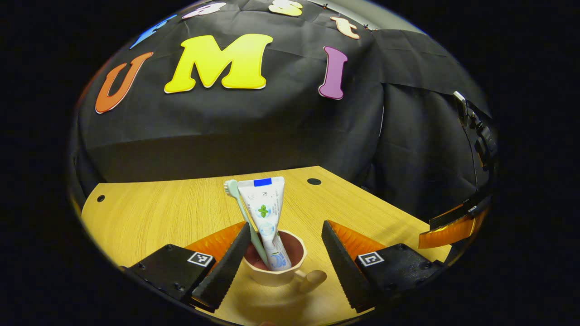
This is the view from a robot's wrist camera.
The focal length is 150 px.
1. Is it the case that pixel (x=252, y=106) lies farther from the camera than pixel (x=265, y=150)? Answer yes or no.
no
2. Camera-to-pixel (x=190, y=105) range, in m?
approx. 0.336 m
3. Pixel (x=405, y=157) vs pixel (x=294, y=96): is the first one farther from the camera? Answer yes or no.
yes
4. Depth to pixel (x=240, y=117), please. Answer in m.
approx. 0.430 m
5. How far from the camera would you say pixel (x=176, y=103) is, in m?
approx. 0.305 m
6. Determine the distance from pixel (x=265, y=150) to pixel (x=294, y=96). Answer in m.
approx. 0.254 m
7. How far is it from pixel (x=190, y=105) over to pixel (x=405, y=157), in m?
approx. 0.960 m
